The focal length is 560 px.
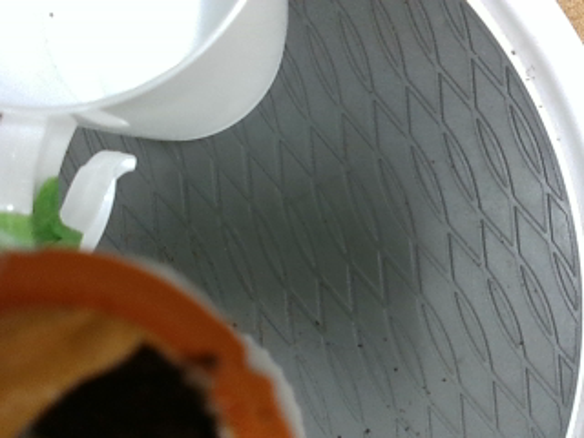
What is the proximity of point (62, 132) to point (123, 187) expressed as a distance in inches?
2.58

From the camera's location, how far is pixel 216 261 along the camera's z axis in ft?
0.531

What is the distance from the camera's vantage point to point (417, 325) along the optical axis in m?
0.161

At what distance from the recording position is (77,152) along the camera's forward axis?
0.531 ft

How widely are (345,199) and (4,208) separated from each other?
0.304ft

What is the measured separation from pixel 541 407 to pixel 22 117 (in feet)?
0.492

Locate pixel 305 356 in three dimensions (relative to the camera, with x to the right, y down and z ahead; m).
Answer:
(0.001, 0.040, 0.162)

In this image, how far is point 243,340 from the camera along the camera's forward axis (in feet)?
0.525

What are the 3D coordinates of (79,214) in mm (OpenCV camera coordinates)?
(-46, -1, 116)

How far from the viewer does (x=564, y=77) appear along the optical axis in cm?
15.3

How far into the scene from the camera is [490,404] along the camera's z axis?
16.0cm

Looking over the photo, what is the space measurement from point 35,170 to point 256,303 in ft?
0.271

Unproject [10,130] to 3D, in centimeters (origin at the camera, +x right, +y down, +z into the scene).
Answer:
(-4.6, -1.4, 9.0)

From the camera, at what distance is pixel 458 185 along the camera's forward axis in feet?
0.525

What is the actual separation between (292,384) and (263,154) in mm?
67

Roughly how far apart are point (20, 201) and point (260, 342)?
8.7 centimetres

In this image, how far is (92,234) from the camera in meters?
0.119

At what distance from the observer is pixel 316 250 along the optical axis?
0.161 metres
